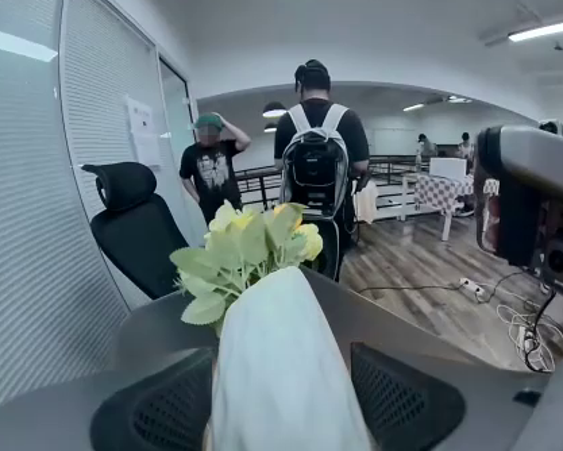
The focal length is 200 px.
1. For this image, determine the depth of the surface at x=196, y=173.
The distance from the camera to the surface at x=196, y=173 is 1626 millimetres.
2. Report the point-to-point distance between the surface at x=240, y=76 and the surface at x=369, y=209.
Straight-line distance, the surface at x=240, y=76 to the surface at x=369, y=209: 2320 millimetres.
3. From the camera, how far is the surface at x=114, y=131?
The distance between the camera and the surface at x=114, y=131 comes out to 877 millimetres.
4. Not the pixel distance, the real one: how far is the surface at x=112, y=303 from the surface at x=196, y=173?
The segment joining the surface at x=112, y=303 and the surface at x=196, y=173 has a length of 1207 millimetres.
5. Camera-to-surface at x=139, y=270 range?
The surface at x=139, y=270 is at a depth of 488 millimetres.
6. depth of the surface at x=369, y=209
In camera coordinates, the surface at x=369, y=209 has a depth of 1909 millimetres.
